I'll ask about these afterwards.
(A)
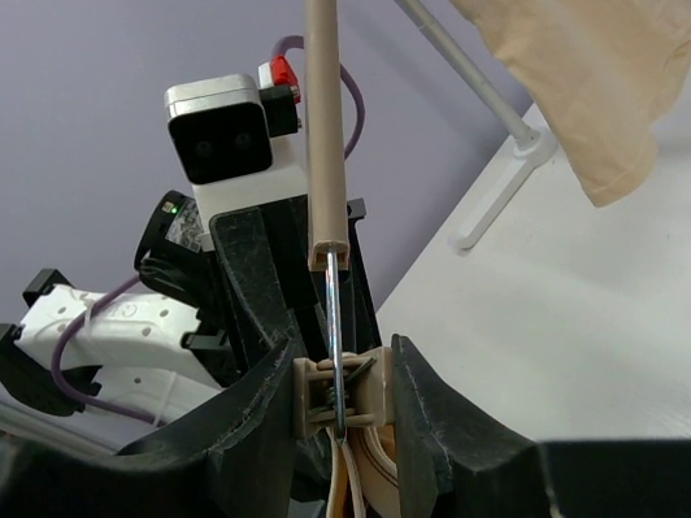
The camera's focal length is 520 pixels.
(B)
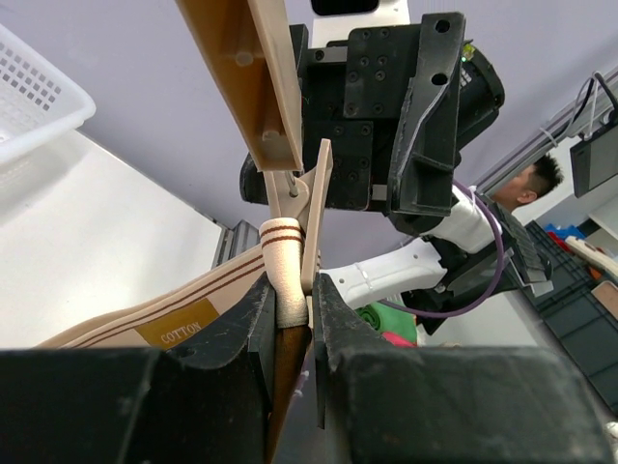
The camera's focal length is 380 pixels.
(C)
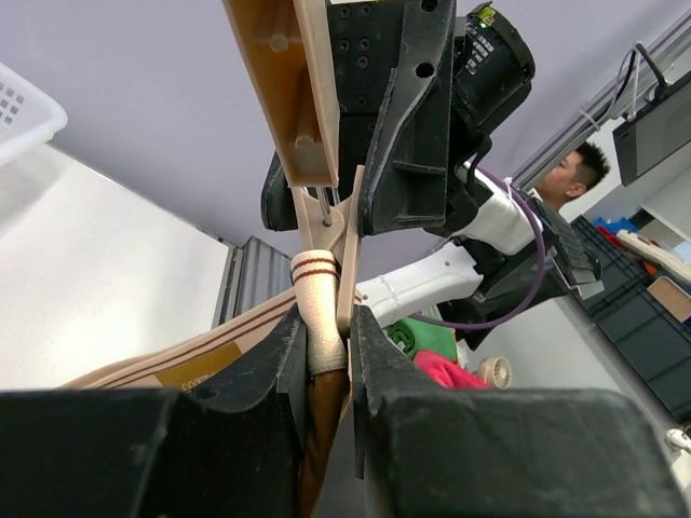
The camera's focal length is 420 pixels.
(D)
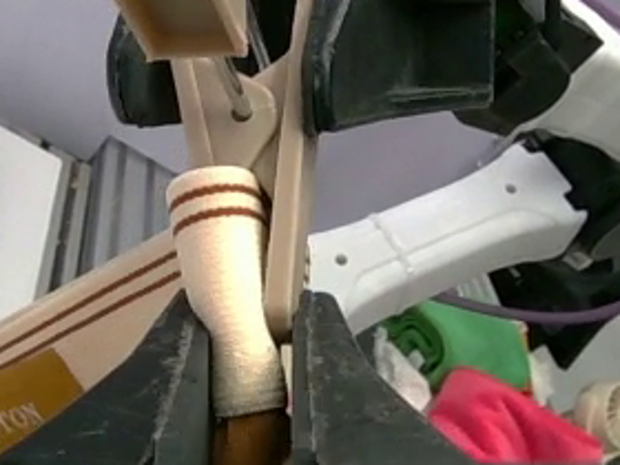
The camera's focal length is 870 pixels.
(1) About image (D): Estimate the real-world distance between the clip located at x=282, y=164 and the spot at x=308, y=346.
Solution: About 4.3 cm apart.
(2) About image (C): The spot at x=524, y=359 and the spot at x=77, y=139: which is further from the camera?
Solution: The spot at x=524, y=359 is the more distant one.
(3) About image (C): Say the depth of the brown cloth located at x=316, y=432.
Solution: The camera is 11.3 cm from the brown cloth located at x=316, y=432.
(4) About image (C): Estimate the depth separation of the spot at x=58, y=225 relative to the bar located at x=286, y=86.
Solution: 38.9 cm farther.
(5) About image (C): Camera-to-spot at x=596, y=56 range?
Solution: 62.5 cm or so.
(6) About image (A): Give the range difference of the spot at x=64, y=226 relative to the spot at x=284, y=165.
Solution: My estimate is 45.9 cm.
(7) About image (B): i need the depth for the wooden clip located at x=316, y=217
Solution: Maybe 13.6 cm.
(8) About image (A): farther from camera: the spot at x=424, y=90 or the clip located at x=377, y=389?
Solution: The spot at x=424, y=90 is farther.
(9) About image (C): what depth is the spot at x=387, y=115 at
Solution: About 16.2 cm from the camera.
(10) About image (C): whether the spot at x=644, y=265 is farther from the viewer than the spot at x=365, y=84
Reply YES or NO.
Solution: YES
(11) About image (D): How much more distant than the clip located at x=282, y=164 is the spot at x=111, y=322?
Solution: It's 2.5 cm farther away.
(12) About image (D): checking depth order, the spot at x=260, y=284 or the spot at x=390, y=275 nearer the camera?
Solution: The spot at x=260, y=284, it seems.
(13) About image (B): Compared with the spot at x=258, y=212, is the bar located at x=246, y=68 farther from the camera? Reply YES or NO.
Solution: NO
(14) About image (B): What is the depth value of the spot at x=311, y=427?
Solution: Somewhere near 52.7 cm.
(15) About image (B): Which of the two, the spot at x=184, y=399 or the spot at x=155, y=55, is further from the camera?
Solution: The spot at x=155, y=55 is deeper.
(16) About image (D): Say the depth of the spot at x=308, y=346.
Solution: It's 11.2 cm away.
